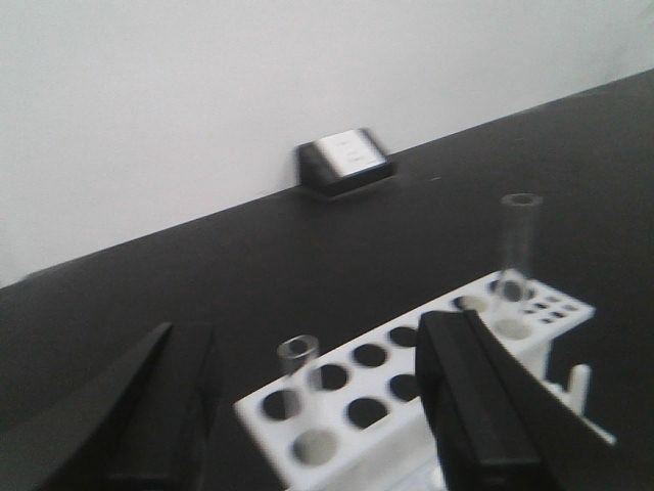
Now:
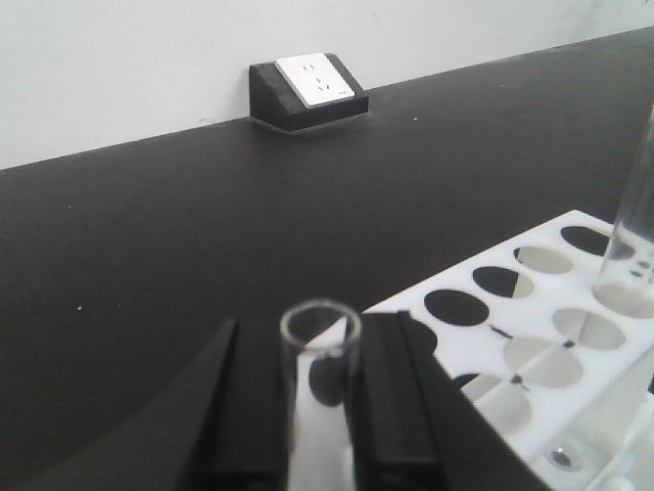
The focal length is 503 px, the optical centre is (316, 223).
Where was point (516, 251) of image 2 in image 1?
[456, 299]
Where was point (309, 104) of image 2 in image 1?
[342, 175]
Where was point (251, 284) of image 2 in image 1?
[295, 326]
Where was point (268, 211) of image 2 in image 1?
[309, 268]
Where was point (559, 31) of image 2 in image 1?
[582, 77]
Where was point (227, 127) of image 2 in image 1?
[279, 197]
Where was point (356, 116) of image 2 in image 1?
[383, 179]
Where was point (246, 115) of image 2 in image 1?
[296, 184]
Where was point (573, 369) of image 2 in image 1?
hidden
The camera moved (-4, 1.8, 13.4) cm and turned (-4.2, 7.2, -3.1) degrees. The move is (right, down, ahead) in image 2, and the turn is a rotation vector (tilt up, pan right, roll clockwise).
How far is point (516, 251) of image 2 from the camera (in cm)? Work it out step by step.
Same point in image 1: (456, 299)
Lens distortion: small
With the camera's turn undone = (456, 299) rotated by (4.2, -7.2, 3.1) degrees = (386, 266)
Parallax in x = 386 - 516 = -130 px
Pixels from centre = 386 - 316 = 70 px
Depth = (focal length * move right - pixels from centre * move ahead) / parallax = (503 * (-4) - 70 * 13.4) / (-130) = (-2012 - 938) / (-130) = -2950 / (-130) = 22.7 cm
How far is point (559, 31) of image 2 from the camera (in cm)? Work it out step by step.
Same point in image 1: (582, 77)
Lens distortion: small
With the camera's turn undone = (582, 77) rotated by (4.2, -7.2, 3.1) degrees = (519, 58)
Parallax in x = 519 - 559 = -40 px
Pixels from centre = 519 - 316 = 203 px
Depth = (focal length * move right - pixels from centre * move ahead) / parallax = (503 * (-4) - 203 * 13.4) / (-40) = (-2012 - 2720.2) / (-40) = -4732.2 / (-40) = 118.3 cm
